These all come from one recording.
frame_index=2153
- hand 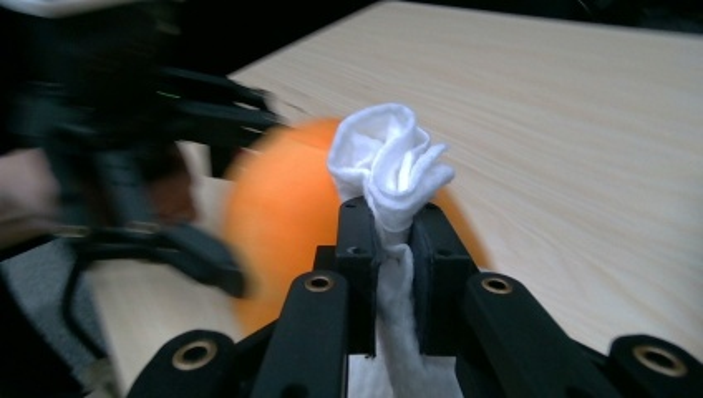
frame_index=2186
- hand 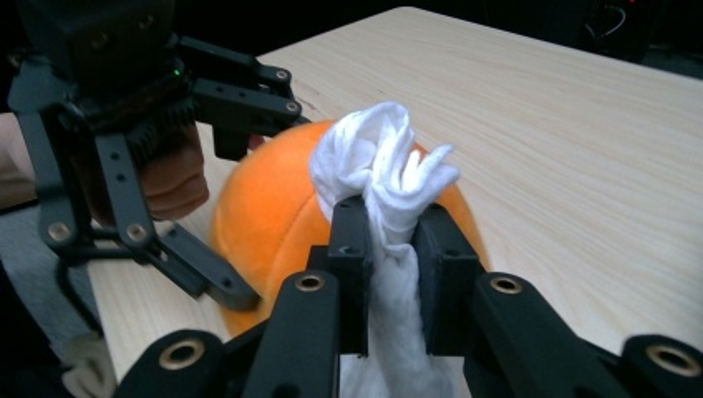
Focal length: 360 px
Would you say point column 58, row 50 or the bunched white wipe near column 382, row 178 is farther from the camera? point column 58, row 50
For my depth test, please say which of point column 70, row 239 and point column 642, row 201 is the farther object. point column 642, row 201
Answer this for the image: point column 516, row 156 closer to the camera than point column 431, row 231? no
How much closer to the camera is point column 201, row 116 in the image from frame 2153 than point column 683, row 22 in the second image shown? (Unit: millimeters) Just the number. 1345
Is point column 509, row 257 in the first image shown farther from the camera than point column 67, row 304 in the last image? no
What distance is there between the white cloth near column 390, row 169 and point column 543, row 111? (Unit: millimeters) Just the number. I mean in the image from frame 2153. 306
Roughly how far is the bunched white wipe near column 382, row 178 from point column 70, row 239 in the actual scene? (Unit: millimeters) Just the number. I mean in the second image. 109
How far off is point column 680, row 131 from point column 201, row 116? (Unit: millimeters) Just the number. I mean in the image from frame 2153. 356
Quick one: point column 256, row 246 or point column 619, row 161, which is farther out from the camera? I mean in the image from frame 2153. point column 619, row 161
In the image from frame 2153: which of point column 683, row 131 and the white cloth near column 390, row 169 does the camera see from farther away point column 683, row 131
